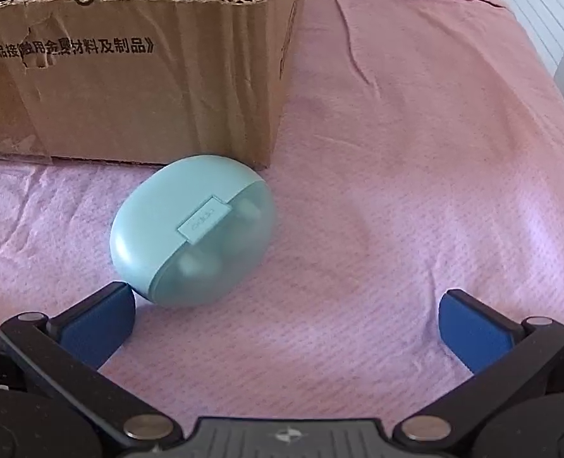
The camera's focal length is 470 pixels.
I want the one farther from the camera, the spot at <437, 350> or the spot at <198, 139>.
spot at <198, 139>
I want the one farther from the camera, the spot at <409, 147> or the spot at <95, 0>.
spot at <409, 147>
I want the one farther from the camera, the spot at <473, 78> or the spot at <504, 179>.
spot at <473, 78>
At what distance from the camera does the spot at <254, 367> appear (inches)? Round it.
6
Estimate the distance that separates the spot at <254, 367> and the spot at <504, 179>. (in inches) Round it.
5
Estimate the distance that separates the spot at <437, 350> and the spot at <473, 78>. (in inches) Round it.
6
